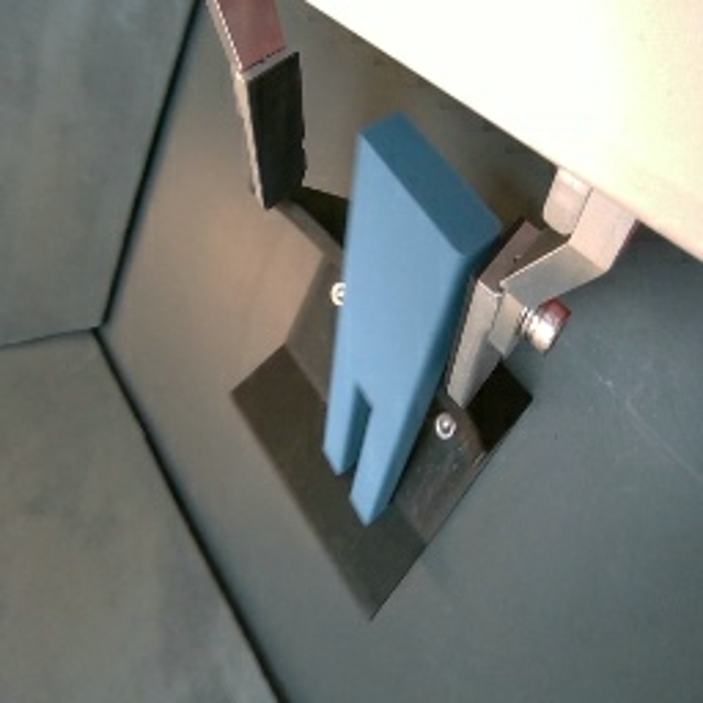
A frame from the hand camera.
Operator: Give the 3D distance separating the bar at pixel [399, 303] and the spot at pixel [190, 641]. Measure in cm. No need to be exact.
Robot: ~27 centimeters
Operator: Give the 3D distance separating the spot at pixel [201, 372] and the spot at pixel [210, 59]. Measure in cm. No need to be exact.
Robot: ~16 centimeters
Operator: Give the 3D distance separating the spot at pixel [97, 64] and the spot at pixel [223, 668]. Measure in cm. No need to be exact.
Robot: ~33 centimeters
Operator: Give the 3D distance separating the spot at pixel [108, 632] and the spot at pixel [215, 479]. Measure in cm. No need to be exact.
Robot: ~11 centimeters
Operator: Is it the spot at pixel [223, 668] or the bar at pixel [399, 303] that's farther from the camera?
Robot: the spot at pixel [223, 668]
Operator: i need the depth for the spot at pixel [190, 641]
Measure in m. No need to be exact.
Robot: ~0.30 meters
